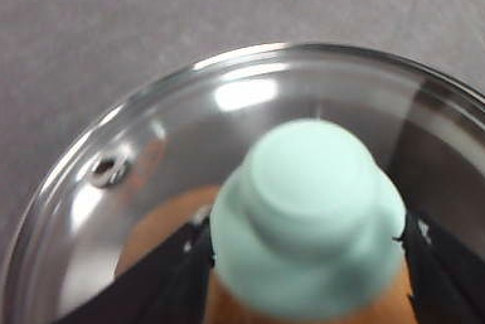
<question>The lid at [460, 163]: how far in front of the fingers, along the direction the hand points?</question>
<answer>It's 62 millimetres.</answer>
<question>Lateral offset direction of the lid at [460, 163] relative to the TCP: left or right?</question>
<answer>Right, I think.</answer>
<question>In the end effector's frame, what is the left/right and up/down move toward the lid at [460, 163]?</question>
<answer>Go 52 millimetres to the right and 20 millimetres down.</answer>
